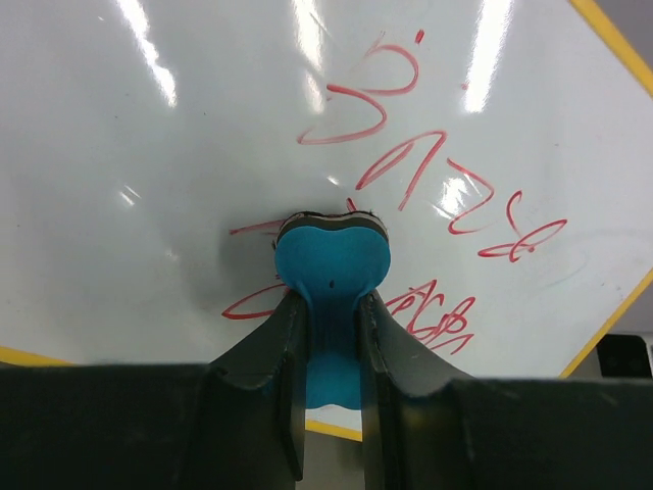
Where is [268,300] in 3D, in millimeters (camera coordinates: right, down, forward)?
(-25, 22, 160)

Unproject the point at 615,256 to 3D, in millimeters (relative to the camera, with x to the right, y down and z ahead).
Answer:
(144, 6, 200)

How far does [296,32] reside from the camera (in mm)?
122

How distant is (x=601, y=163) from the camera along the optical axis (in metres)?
0.172

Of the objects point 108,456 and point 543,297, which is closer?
point 108,456

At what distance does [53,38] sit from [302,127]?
7.3cm

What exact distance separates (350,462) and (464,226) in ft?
0.506

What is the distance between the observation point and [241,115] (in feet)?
0.421

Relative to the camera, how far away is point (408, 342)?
95 mm

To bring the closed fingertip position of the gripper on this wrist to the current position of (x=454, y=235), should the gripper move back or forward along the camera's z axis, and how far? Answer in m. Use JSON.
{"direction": "forward", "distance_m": 0.020}

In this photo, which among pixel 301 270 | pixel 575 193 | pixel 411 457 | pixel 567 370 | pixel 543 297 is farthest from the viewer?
pixel 567 370

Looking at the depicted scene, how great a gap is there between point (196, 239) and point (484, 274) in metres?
0.126

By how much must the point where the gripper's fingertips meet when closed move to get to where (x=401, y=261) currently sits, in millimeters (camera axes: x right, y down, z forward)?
(28, -12, 18)

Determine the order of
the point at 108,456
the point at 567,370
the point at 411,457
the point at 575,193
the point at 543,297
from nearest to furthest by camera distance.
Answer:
the point at 108,456 < the point at 411,457 < the point at 575,193 < the point at 543,297 < the point at 567,370

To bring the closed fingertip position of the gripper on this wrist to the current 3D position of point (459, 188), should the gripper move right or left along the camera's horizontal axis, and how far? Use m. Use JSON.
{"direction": "right", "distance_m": 0.050}

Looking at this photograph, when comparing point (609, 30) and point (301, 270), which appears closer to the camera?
point (301, 270)

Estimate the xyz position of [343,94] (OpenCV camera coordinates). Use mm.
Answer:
(4, -51, 134)

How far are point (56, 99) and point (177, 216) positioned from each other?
47 millimetres

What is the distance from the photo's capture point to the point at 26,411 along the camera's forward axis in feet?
0.108

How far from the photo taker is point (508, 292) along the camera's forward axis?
19.1 centimetres

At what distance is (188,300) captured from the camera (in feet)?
0.492

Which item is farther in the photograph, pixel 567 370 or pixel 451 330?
pixel 567 370

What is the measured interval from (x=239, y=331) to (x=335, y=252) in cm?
6.3

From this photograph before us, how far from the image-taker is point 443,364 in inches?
3.24

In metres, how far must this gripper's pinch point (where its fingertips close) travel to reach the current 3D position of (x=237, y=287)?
0.038

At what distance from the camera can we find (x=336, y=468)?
224 millimetres
